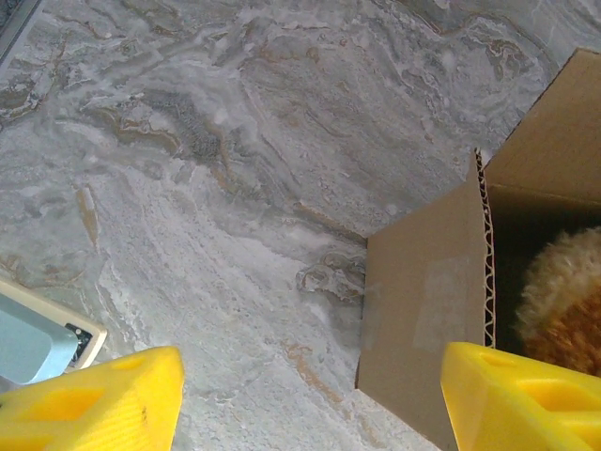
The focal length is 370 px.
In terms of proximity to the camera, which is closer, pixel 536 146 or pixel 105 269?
pixel 536 146

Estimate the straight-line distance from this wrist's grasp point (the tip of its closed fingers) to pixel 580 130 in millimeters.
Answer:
159

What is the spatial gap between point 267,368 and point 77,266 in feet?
0.577

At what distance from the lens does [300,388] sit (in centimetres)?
30.7

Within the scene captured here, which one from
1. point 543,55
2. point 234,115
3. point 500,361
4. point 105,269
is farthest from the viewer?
point 543,55

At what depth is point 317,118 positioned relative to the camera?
1.134 ft

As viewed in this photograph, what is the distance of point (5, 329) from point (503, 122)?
45.0 cm

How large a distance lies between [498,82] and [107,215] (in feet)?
1.313

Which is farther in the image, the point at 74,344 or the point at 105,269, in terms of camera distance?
the point at 105,269

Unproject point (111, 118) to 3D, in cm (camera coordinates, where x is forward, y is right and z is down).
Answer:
(31.8, -16.9, -9.3)

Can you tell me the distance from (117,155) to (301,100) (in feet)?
0.561

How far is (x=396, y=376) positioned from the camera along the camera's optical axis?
0.230 m

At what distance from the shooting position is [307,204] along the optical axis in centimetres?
33.2

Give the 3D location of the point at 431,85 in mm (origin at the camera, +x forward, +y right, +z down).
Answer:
(369, 127, -141)

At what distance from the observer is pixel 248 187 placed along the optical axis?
1.070ft

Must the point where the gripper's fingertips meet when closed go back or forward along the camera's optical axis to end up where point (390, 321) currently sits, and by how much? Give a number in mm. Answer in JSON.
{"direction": "forward", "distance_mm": 158}

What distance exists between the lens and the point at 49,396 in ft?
0.221

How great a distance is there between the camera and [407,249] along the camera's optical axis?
241mm

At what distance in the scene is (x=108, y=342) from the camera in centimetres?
29.1

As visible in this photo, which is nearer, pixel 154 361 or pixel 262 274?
pixel 154 361

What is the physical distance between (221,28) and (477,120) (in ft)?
0.877

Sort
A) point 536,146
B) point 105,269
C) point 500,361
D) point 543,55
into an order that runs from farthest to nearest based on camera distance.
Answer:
point 543,55 > point 105,269 > point 536,146 > point 500,361

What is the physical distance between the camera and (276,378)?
306mm

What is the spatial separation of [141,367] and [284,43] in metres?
0.344

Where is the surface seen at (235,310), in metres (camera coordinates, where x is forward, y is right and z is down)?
(0.309, -0.059, 0.071)

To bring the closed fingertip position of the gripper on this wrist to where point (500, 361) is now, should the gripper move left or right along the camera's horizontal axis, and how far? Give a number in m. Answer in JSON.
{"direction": "right", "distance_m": 0.040}

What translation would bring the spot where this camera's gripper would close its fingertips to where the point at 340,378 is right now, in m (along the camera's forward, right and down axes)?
(0.220, 0.029, 0.095)
